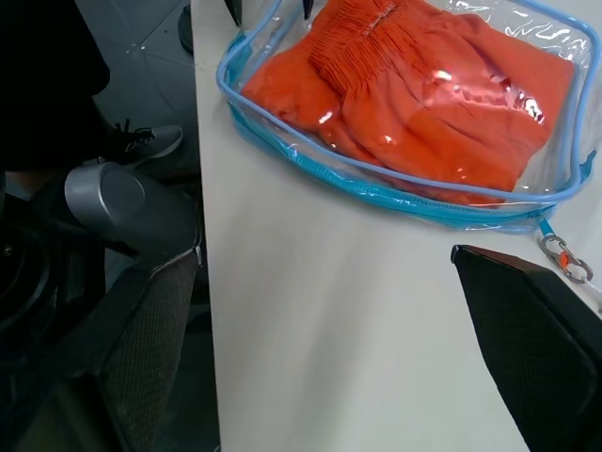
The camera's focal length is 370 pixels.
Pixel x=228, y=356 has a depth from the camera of 0.22 meters.
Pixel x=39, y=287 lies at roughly 0.31 meters from the camera.
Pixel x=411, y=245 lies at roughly 0.25 meters from the camera.
